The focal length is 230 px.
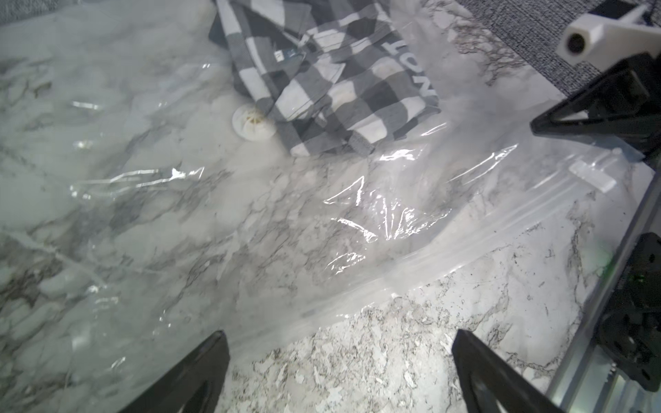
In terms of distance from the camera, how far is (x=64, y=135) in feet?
0.769

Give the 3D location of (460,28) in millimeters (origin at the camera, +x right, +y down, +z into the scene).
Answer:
(225, -315, 424)

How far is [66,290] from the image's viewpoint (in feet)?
0.635

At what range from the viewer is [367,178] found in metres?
0.279

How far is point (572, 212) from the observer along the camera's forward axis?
12.66 inches

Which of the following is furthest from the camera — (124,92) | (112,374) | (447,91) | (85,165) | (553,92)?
(553,92)

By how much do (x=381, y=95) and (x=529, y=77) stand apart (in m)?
0.325

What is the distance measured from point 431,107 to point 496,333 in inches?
10.39

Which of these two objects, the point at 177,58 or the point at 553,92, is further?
the point at 553,92

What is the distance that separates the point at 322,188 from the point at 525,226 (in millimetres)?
265

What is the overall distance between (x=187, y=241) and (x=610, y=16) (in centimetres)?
44.1

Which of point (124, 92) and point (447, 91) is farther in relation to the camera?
point (447, 91)

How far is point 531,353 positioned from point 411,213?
0.609ft

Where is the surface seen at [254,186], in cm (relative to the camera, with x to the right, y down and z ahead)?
(-9.0, -2.4, 25.2)

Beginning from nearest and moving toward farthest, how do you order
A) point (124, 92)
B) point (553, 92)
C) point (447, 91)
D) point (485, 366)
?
point (485, 366) < point (124, 92) < point (447, 91) < point (553, 92)

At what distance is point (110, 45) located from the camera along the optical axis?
0.914 feet

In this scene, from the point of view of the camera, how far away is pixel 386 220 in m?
0.267

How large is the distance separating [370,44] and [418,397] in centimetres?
38.1

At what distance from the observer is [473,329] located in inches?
9.59

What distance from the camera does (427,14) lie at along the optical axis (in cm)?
41.9

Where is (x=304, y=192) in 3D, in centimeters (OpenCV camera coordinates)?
(-3.7, -1.9, 26.0)

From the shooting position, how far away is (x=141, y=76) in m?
0.272

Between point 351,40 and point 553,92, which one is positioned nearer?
point 351,40
